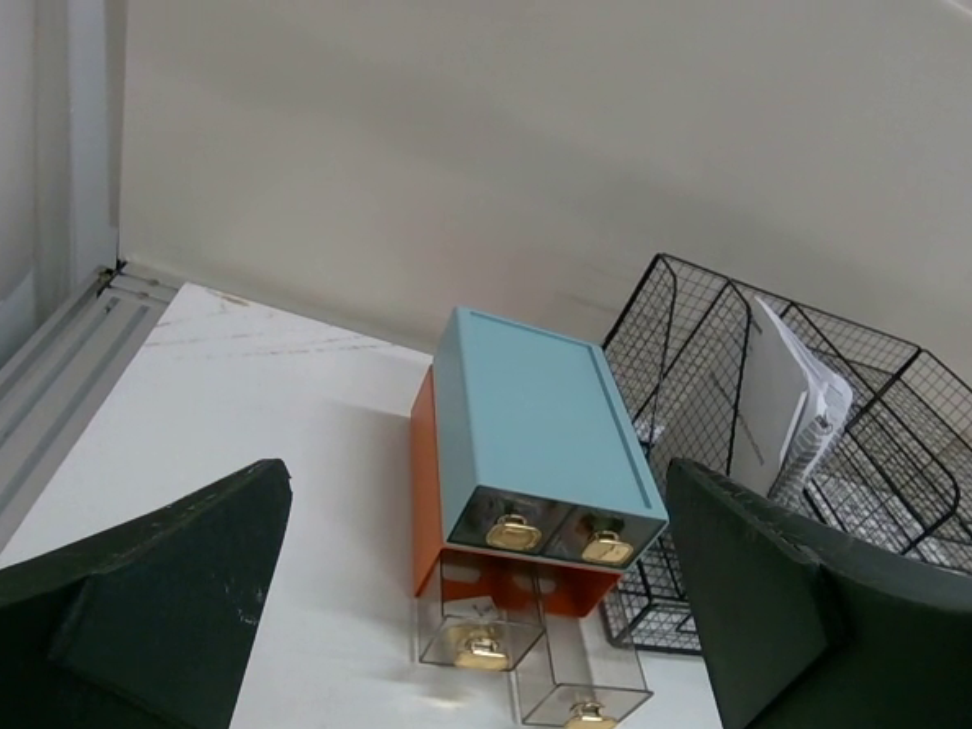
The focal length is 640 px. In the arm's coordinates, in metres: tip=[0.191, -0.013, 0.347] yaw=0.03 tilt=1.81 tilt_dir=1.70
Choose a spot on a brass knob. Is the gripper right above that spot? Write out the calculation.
Brass knob: at (585, 721)
Going straight down, the gripper lands: below the image
Gap right in the image ≈ 0.199 m
Gap up in the image ≈ 0.125 m
Image right, in the arm's axes = (cos(yaw), sin(yaw)) = (cos(0.03), sin(0.03)) = (1.000, 0.030)
Image up, in the arm's axes = (-sin(yaw), cos(yaw)) = (-0.030, 1.000)
Move = gap right × image right + gap up × image up = 0.199 × (1.000, 0.030) + 0.125 × (-0.030, 1.000) = (0.195, 0.131) m
Target = tip + move = (0.191, -0.013) + (0.195, 0.131) = (0.386, 0.118) m
Length of the move = √(0.195² + 0.131²) = 0.235 m
Lined up (within 0.02 m)? 0.235 ≥ 0.02, so no
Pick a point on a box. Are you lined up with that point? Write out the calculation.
Box: at (545, 475)
Going straight down, the gripper lands: below the image
Gap right in the image ≈ 0.123 m
Gap up in the image ≈ 0.242 m
Image right, in the arm's axes = (cos(yaw), sin(yaw)) = (cos(0.03), sin(0.03)) = (1.000, 0.030)
Image up, in the arm's axes = (-sin(yaw), cos(yaw)) = (-0.030, 1.000)
Move = gap right × image right + gap up × image up = 0.123 × (1.000, 0.030) + 0.242 × (-0.030, 1.000) = (0.116, 0.246) m
Target = tip + move = (0.191, -0.013) + (0.116, 0.246) = (0.307, 0.233) m
Length of the move = √(0.116² + 0.246²) = 0.272 m
Lined up (within 0.02 m)? 0.272 ≥ 0.02, so no
